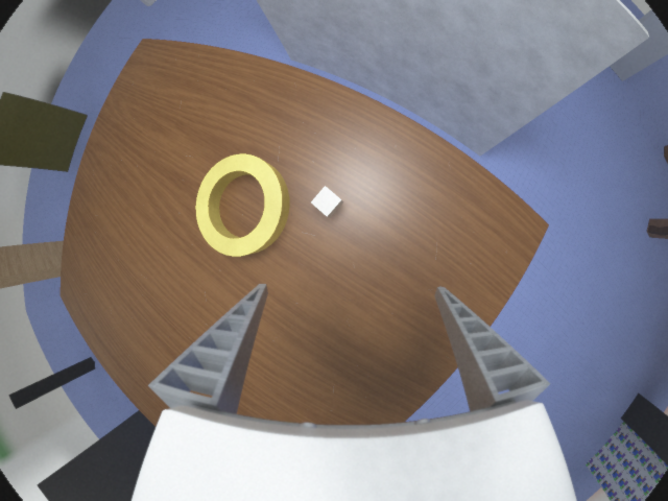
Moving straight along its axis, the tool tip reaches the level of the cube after 0.122 m.
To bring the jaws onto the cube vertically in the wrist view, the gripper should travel 0.011 m up.
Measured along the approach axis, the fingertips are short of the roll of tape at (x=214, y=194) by 0.152 m.
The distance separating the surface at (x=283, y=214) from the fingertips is 0.145 m.
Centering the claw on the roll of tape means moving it 0.157 m to the left and 0.013 m up.
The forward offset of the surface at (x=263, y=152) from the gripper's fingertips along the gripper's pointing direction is 0.179 m.
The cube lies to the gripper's left.
